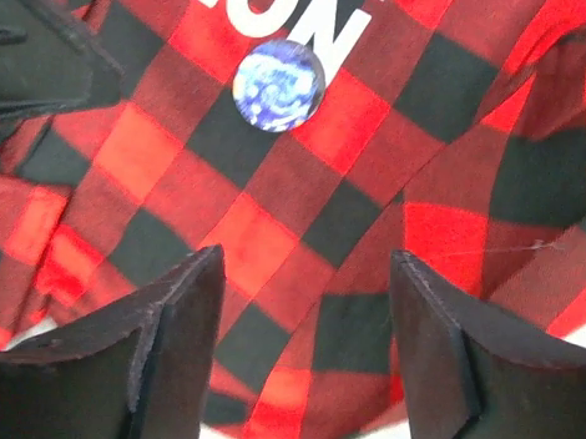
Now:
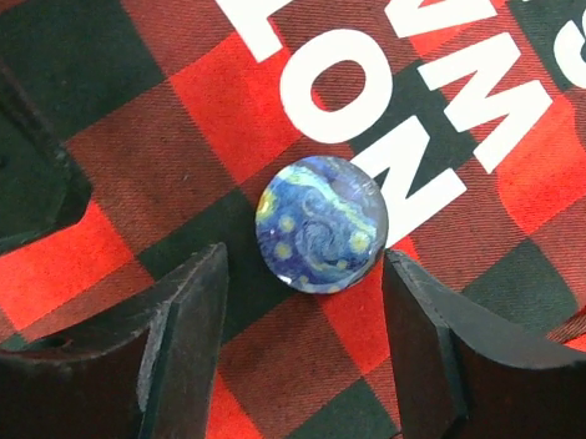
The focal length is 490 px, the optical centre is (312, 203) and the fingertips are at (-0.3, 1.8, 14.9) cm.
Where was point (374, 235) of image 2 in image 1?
[313, 76]
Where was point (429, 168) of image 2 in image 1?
[342, 16]
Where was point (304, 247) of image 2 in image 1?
[268, 101]
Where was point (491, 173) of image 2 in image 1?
out of view
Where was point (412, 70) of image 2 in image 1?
out of view
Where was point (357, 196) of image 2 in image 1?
[292, 56]
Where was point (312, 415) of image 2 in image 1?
[320, 212]
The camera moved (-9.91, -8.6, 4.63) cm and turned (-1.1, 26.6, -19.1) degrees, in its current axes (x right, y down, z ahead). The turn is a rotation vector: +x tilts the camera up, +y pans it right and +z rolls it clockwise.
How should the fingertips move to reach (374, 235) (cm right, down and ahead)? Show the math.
Same point in image 1: (313, 76)
Lens distortion: small
With the camera's turn undone = (313, 76) rotated by (1.1, -26.6, 19.1) degrees = (123, 21)
Parallax in x = 123 − 374 = -251 px
Pixels from centre = 123 − 312 = -189 px
Depth = (focal length × move right − pixels from centre × move ahead) / parallax = (490 × (-9.91) − (-189) × 4.63) / (-251) = (-4855.9 − (-875.07)) / (-251) = -3980.83 / (-251) = 15.9 cm
Right of the camera = (x − centre x) × depth / focal length = (374 − 312) × 15.9 / 490 = 2.0 cm
Down from the camera = (y − centre y) × depth / focal length = (235 − 203) × 15.9 / 490 = 1.0 cm
From the fingertips = (right, down, depth) − fingertips = (2.0, 1.0, 15.9) − (-0.3, 1.8, 14.9) = (2.3, -0.8, 1.0) cm
Between the fingers? maybe
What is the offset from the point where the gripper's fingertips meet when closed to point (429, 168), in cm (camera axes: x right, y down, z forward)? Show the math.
Same point in image 1: (342, 16)
Lens distortion: small
With the camera's turn undone = (342, 16) rotated by (1.1, -26.6, 19.1) degrees = (176, -23)
Parallax in x = 176 − 429 = -253 px
Pixels from centre = 176 − 312 = -136 px
Depth = (focal length × move right − pixels from centre × move ahead) / parallax = (490 × (-9.91) − (-136) × 4.63) / (-253) = (-4855.9 − (-629.68)) / (-253) = -4226.22 / (-253) = 16.7 cm
Right of the camera = (x − centre x) × depth / focal length = (429 − 312) × 16.7 / 490 = 4.0 cm
Down from the camera = (y − centre y) × depth / focal length = (168 − 203) × 16.7 / 490 = -1.2 cm
From the fingertips = (right, down, depth) − fingertips = (4.0, -1.2, 16.7) − (-0.3, 1.8, 14.9) = (4.3, -3.0, 1.8) cm
Between the fingers? no
